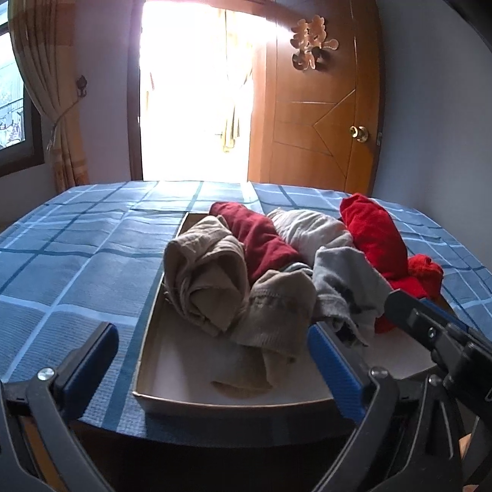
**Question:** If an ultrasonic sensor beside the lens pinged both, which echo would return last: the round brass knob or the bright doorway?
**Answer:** the bright doorway

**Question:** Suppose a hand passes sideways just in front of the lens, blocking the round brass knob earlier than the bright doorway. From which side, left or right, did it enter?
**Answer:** right

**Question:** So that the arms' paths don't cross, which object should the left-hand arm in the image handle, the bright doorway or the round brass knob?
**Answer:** the bright doorway

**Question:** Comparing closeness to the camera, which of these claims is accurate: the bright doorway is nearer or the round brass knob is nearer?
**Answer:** the round brass knob is nearer

